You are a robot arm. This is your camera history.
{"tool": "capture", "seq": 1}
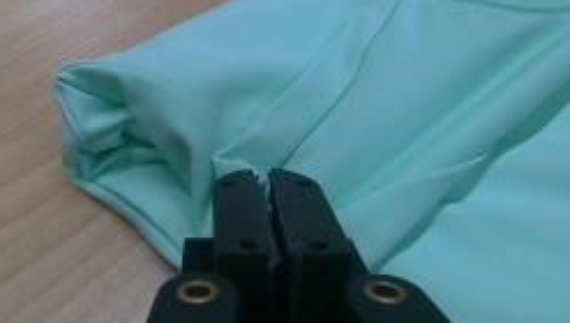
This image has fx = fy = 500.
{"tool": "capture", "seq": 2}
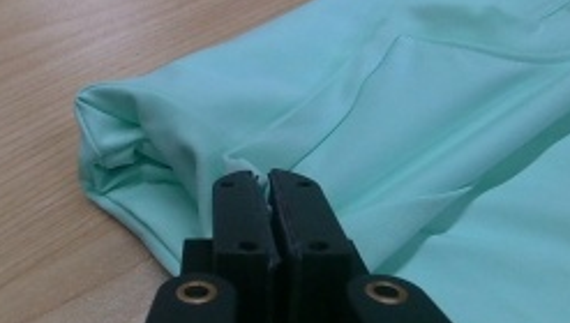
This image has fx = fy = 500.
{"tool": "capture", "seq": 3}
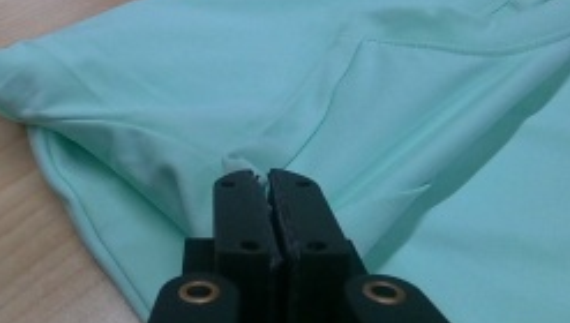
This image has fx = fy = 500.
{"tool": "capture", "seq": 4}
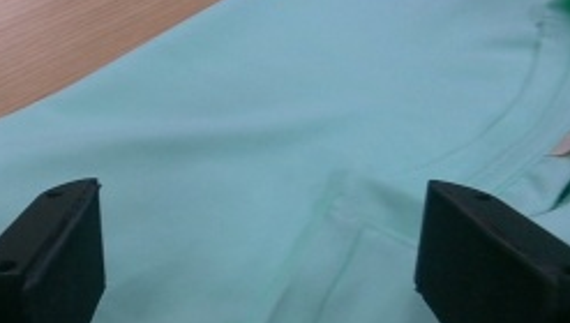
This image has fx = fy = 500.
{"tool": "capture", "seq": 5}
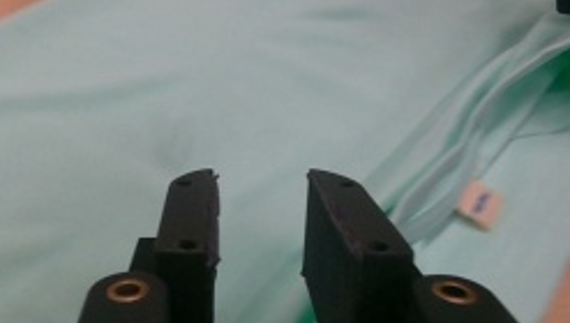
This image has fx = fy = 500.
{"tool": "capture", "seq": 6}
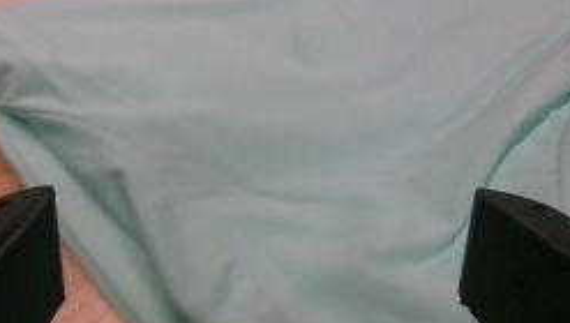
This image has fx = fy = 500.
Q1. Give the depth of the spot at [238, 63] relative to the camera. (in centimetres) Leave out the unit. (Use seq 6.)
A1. 19.2

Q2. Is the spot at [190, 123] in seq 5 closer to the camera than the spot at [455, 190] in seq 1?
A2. No.

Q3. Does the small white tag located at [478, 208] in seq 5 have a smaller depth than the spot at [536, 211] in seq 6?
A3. No.

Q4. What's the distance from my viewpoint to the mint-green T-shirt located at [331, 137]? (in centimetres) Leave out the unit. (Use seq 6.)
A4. 17.8

